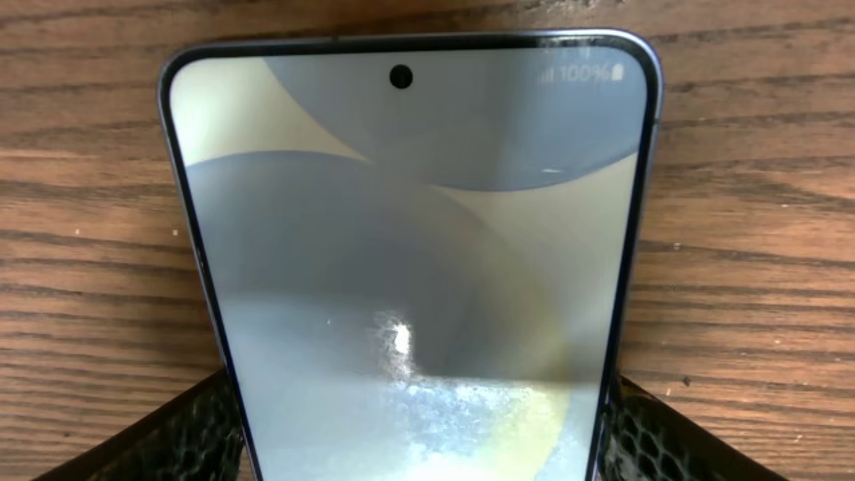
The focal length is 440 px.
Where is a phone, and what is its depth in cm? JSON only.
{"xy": [410, 169], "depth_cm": 6.9}
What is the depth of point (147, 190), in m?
0.078
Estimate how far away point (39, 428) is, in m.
0.101
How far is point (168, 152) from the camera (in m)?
0.075
